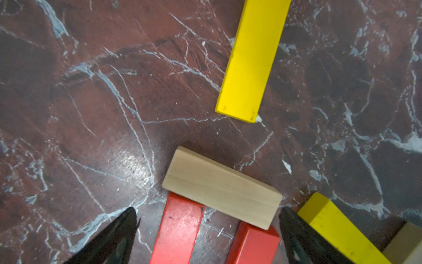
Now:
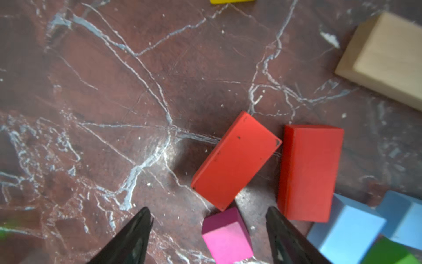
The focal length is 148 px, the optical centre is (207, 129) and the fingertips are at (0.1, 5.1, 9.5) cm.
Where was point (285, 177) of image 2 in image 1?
[233, 257]
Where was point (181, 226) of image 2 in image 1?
out of view
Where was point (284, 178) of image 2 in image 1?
[231, 258]
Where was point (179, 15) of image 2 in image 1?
[188, 108]
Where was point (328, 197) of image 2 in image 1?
out of view
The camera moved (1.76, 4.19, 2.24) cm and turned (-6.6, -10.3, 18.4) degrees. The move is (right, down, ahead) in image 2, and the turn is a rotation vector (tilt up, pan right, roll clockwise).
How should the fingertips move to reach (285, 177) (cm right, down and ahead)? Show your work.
In image 1: (233, 257)
Lens distortion: small, but non-square pixels can throw off triangulation
Depth by eye ~ 10.3 cm
Right of the camera ~ 5.4 cm
Down from the camera ~ 3.1 cm
Offset = (right, down, depth) - fingertips = (5.4, 3.1, 10.3) - (0.1, 5.1, 9.5) = (5.3, -2.0, 0.8) cm
Would closing now pinch that exact spot? no
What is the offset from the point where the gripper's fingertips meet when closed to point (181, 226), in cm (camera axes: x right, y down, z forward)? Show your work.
In image 1: out of view, so can't triangulate
Depth by eye ~ 12.6 cm
Right of the camera ~ -2.2 cm
Down from the camera ~ 7.7 cm
Offset = (right, down, depth) - fingertips = (-2.2, 7.7, 12.6) - (0.1, 5.1, 9.5) = (-2.3, 2.6, 3.1) cm
Would closing now pinch that exact spot? no
